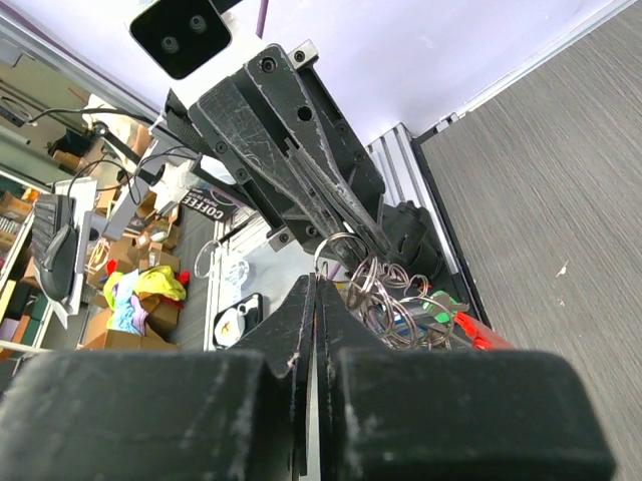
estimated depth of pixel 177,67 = 20.8 cm
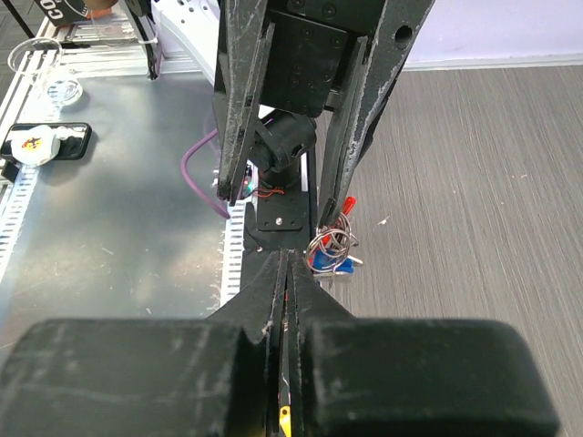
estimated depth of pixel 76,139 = 61.6 cm
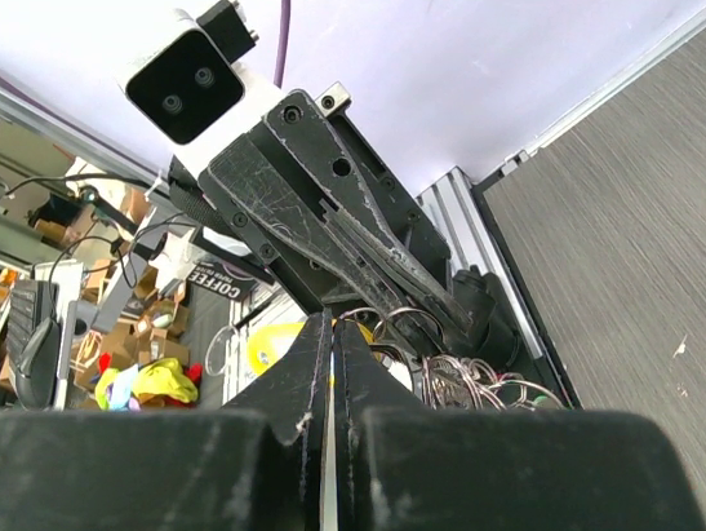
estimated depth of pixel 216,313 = 294.5 cm
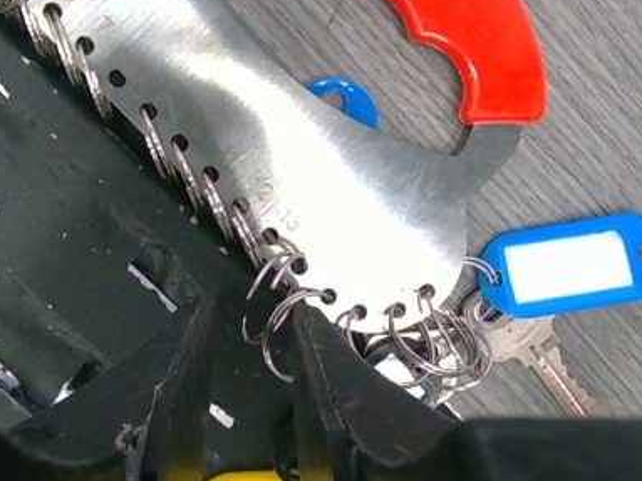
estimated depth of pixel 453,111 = 16.3 cm
